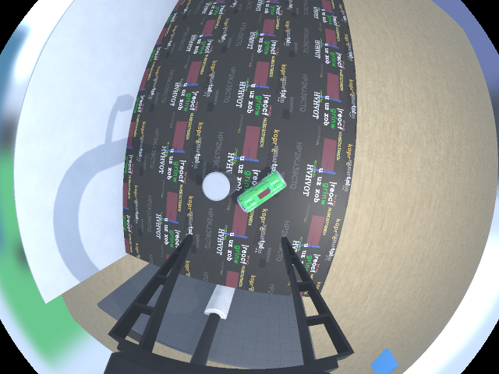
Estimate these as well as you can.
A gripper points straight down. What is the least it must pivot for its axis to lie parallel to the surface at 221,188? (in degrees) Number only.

90

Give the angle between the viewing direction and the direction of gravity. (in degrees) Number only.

7

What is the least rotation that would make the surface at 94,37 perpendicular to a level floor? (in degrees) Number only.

0

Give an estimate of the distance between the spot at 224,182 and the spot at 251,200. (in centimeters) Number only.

10

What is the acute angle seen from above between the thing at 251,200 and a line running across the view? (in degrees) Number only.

36

